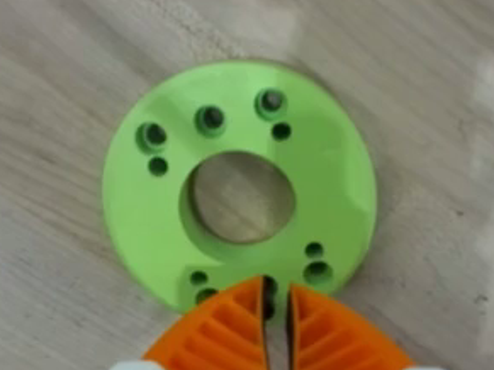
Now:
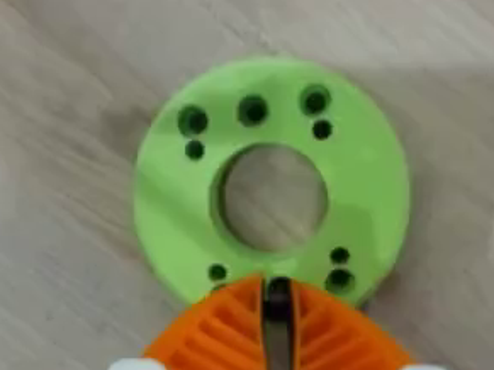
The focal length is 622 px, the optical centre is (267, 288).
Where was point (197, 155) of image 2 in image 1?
[163, 170]
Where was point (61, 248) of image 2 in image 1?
[31, 251]
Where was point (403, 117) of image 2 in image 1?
[362, 113]
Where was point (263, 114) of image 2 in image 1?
[222, 123]
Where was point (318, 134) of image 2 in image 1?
[277, 136]
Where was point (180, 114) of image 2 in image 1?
[141, 130]
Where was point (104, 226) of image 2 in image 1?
[71, 228]
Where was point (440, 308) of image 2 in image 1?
[401, 291]
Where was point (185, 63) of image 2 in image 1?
[139, 64]
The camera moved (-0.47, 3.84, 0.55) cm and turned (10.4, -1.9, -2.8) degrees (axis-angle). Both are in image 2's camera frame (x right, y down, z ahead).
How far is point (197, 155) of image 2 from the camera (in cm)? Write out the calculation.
Same point in image 1: (163, 170)
Lens distortion: small
Without the rotation = (163, 170) rotated by (-10.4, 1.9, 2.8) degrees = (189, 280)
Disparity in y = 280 − 155 = 125 px
Pixels from centre = 280 − 288 = -8 px
Depth = (focal length × move down − pixels from centre × move ahead) / disparity = (622 × 3.84 − (-8) × 0.55) / 125 = (2388.48 − (-4.4)) / 125 = 2392.88 / 125 = 19.1 cm
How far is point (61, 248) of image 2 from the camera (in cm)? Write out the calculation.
Same point in image 1: (31, 251)
Lens distortion: small
Without the rotation = (31, 251) rotated by (-10.4, 1.9, 2.8) degrees = (53, 353)
Disparity in y = 353 − 248 = 105 px
Pixels from centre = 353 − 288 = 65 px
Depth = (focal length × move down − pixels from centre × move ahead) / disparity = (622 × 3.84 − 65 × 0.55) / 105 = (2388.48 − 35.75) / 105 = 2352.73 / 105 = 22.4 cm
